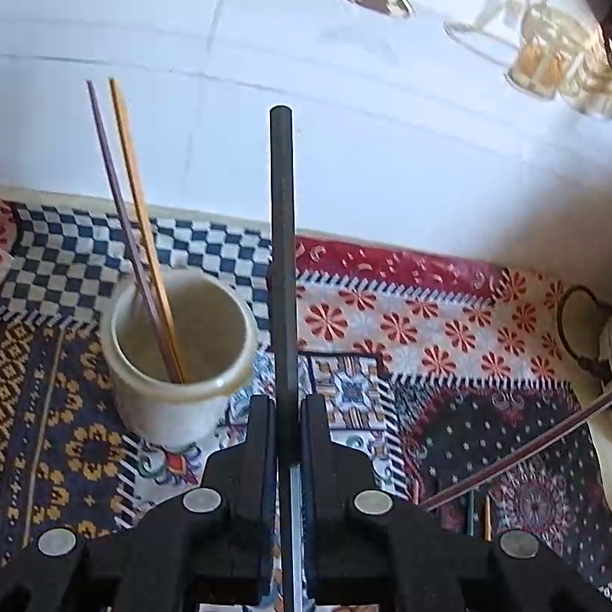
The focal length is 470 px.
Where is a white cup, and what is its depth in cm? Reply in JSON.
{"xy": [215, 325], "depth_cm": 29.7}
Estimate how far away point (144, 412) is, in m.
0.265
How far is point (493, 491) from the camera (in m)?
0.354
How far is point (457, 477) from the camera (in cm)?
35.5
